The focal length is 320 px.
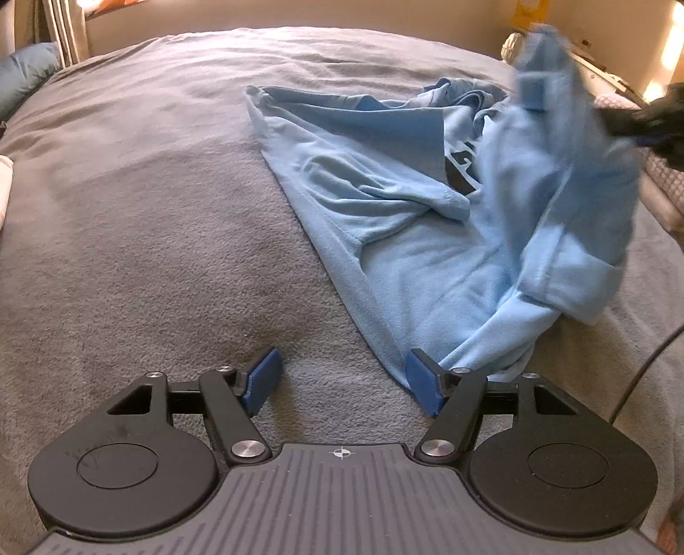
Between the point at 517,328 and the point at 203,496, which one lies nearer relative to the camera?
the point at 203,496

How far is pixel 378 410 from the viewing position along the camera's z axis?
144 mm

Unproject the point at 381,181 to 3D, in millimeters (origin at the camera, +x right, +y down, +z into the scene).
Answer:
(28, -74, 226)

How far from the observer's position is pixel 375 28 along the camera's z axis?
117.2 centimetres

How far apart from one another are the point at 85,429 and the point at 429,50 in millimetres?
872

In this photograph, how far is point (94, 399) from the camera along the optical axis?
4.78 inches

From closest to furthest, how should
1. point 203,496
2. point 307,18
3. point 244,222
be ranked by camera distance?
point 203,496 → point 244,222 → point 307,18

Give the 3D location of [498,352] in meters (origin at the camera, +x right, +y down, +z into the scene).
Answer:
(0.078, 0.035, 0.145)

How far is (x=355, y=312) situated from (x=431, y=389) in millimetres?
72

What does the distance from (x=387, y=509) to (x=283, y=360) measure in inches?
4.28

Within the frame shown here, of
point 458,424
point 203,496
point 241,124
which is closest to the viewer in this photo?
point 203,496

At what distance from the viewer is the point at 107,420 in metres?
0.063

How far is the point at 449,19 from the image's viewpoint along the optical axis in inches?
45.50

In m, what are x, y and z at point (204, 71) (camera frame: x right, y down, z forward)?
(-0.207, -0.316, 0.371)

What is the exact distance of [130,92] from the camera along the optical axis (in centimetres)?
32.7

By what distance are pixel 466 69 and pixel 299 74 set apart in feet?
1.331

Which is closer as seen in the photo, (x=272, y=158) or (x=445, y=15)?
(x=272, y=158)

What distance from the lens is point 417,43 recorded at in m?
0.647

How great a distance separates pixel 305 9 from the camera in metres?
1.045

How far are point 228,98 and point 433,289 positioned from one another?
31.0cm

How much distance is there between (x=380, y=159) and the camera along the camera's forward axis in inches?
9.86

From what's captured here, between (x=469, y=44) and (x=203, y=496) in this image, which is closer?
(x=203, y=496)

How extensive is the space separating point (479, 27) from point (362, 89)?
1545 mm
